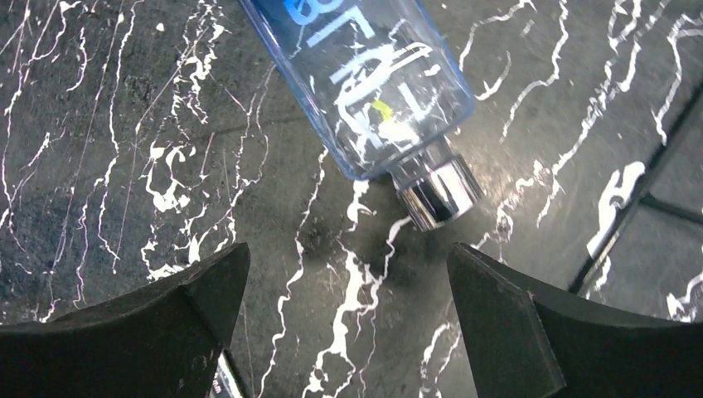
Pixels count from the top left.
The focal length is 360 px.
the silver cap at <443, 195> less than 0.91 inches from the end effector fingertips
Nope.
